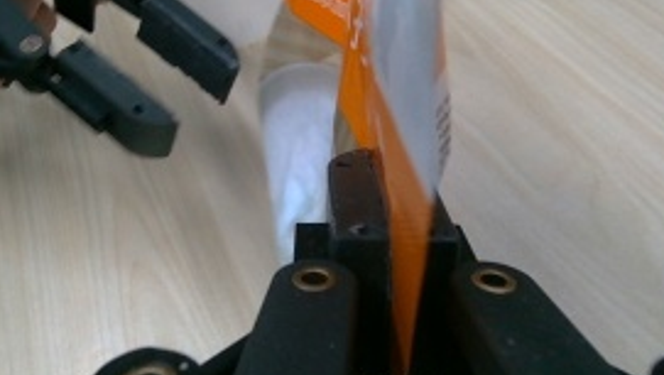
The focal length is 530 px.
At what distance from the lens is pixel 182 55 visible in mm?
184

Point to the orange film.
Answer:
(388, 42)

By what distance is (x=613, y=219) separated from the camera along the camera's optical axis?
8.31 inches

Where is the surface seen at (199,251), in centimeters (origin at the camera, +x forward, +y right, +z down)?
(22.8, -5.7, 2.7)

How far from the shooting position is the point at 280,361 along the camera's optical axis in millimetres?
58

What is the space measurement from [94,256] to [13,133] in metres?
0.109

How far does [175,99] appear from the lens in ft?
0.945

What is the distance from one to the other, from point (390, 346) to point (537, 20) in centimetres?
25.5

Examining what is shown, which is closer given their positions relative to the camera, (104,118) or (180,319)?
(104,118)

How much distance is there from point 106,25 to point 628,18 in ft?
1.016

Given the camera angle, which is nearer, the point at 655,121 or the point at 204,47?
the point at 204,47

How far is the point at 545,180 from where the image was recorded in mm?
226

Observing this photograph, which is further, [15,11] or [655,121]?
[655,121]

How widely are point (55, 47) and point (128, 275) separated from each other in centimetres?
18.9

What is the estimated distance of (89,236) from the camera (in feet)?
0.789

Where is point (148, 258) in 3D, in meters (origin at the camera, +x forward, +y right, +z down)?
(0.229, -0.079, 0.030)

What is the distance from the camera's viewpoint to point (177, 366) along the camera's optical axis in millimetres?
60

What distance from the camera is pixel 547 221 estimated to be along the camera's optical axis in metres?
0.215
